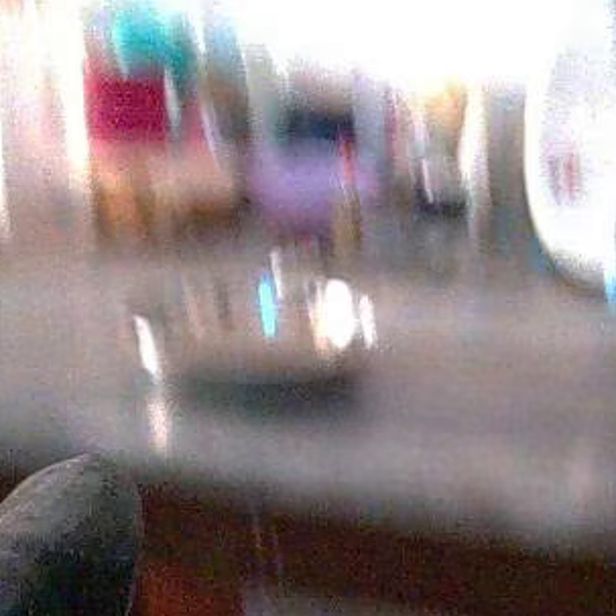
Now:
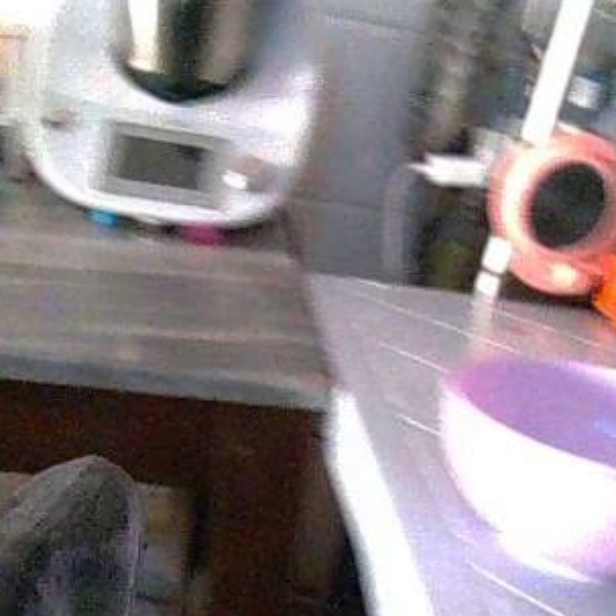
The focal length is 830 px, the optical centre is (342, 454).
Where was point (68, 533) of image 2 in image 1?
on the gripper
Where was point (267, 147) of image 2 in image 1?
out of view
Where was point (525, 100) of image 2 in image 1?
out of view
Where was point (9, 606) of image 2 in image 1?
on the gripper
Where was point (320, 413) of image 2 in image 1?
out of view
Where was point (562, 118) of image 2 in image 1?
out of view
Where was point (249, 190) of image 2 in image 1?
out of view
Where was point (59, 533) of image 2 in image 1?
on the gripper
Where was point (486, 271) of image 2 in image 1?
out of view
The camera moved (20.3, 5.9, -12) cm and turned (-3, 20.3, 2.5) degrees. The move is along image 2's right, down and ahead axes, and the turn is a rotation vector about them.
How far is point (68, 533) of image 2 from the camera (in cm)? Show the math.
Same point in image 1: it moves with the camera, so can't triangulate
Depth ≈ 8.0 cm
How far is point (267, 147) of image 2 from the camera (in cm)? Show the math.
Same point in image 1: out of view, so can't triangulate
Depth ≈ 83.4 cm
